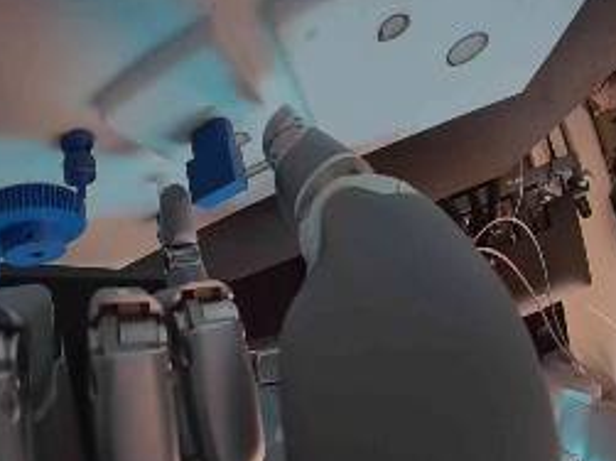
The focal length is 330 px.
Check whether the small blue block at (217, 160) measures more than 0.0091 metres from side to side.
yes
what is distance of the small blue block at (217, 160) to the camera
124 millimetres
